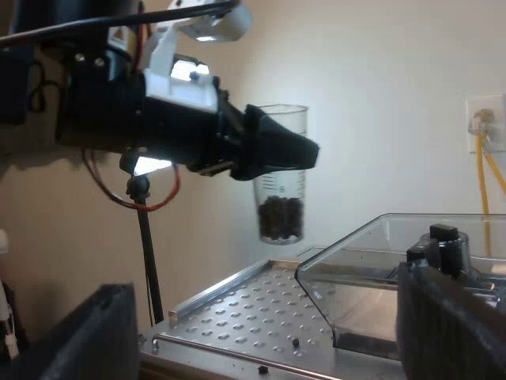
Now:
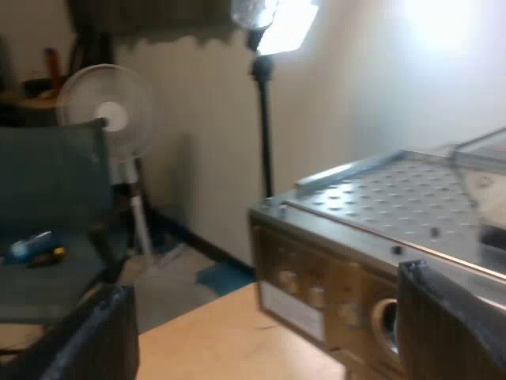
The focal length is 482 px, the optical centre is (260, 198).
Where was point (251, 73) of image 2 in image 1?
[130, 192]
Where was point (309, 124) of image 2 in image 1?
[194, 233]
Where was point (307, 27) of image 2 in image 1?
hidden
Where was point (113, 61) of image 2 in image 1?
out of view
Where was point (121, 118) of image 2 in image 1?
out of view
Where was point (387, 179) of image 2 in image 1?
[256, 292]
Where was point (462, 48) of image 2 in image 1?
hidden
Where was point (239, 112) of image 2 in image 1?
[123, 228]
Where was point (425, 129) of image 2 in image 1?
hidden
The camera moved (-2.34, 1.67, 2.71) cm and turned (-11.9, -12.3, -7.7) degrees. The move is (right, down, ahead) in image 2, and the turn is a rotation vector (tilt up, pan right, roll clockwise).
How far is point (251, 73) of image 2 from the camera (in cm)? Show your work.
Match in image 1: (130, 192)
Lens distortion: small
Corrected for the turn = (130, 192) rotated by (11.9, 12.3, 7.7) degrees = (243, 81)
Parallax in x = 243 - 251 = -8 px, too small to triangulate
Estimated depth ≈ 129.5 cm
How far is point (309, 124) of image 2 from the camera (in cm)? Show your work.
Match in image 1: (194, 233)
Lens distortion: small
Corrected for the turn = (194, 233) rotated by (11.9, 12.3, 7.7) degrees = (301, 130)
Parallax in x = 301 - 309 = -8 px, too small to triangulate
Estimated depth ≈ 169.4 cm
